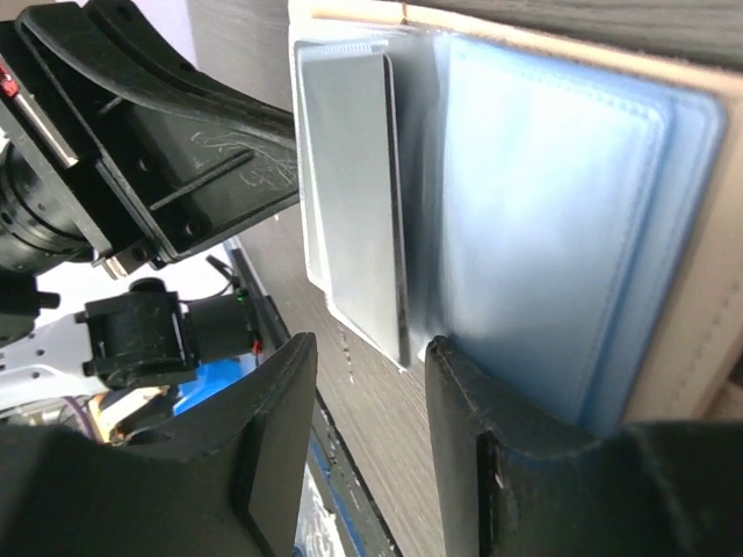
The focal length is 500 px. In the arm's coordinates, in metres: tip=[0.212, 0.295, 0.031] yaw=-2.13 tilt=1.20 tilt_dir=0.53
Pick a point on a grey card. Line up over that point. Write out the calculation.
Grey card: pixel (350, 174)
Spot straight below the gripper: (385, 341)
Gap right in the image ~ -0.021 m
Gap up in the image ~ 0.046 m
Image right, in the arm's axes = (cos(yaw), sin(yaw)) = (cos(-2.13), sin(-2.13)) = (-0.531, -0.848)
Image up, in the arm's axes = (-sin(yaw), cos(yaw)) = (0.848, -0.531)
Move = gap right * image right + gap up * image up = -0.021 * (-0.531, -0.848) + 0.046 * (0.848, -0.531) = (0.050, -0.007) m
Goal = tip + move = (0.212, 0.295) + (0.050, -0.007) = (0.262, 0.288) m
Length of the move = sqrt(0.050**2 + (-0.007)**2) = 0.050 m
Lined up before moving (within 0.02 m)? 0.050 >= 0.02, so no
